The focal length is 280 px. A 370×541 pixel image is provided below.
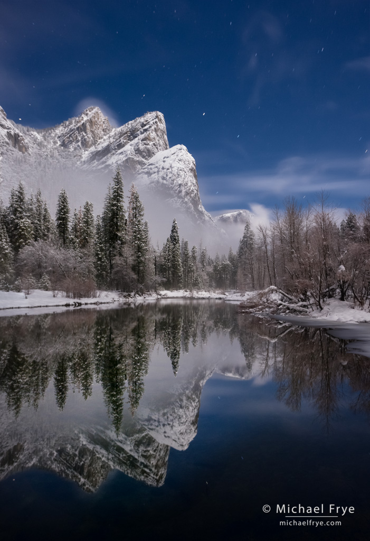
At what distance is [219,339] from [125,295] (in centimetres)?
3730

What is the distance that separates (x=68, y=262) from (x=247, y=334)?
34587 mm

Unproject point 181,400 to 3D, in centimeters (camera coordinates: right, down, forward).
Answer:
(-7, 287, 615)

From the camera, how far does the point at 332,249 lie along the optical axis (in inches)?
1080

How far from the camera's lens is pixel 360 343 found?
39.5 feet

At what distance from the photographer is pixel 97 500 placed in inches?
125

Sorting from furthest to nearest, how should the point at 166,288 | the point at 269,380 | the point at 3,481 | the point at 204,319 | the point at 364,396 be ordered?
1. the point at 166,288
2. the point at 204,319
3. the point at 269,380
4. the point at 364,396
5. the point at 3,481

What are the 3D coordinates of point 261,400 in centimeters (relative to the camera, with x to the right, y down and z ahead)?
(171, 291, 626)

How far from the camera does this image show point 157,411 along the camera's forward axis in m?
5.52

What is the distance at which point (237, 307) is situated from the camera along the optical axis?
3844 centimetres

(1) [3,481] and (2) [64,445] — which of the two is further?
(2) [64,445]

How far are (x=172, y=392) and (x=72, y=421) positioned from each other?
228cm

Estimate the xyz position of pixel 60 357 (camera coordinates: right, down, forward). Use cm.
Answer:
(-422, 297, 949)

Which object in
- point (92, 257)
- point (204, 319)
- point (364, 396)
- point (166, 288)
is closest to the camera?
point (364, 396)

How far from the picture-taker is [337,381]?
23.7 feet

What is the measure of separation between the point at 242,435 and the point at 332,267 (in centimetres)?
2396

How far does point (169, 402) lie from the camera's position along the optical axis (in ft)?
19.5

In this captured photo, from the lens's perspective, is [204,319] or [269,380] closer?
[269,380]

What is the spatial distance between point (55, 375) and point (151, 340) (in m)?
5.84

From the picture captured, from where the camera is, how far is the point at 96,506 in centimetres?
307

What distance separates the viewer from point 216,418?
5324 millimetres

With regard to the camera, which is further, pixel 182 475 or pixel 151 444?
pixel 151 444

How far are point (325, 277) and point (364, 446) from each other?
75.1 feet
